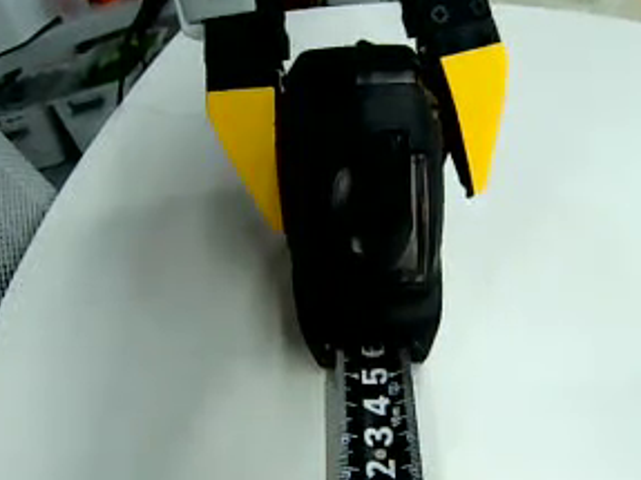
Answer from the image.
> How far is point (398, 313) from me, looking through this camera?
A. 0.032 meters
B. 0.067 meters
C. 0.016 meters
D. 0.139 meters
D. 0.139 meters
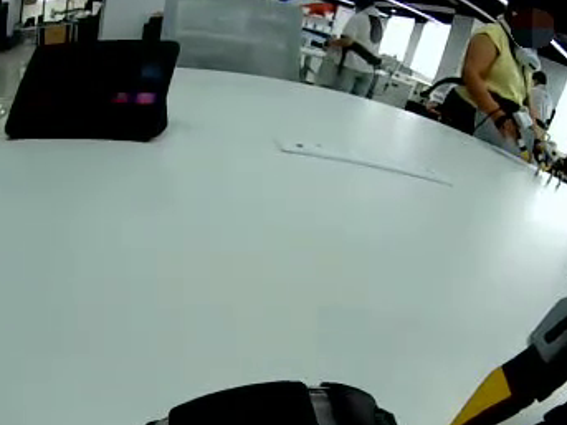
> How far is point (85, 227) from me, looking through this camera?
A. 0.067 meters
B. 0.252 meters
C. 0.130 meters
B. 0.252 meters
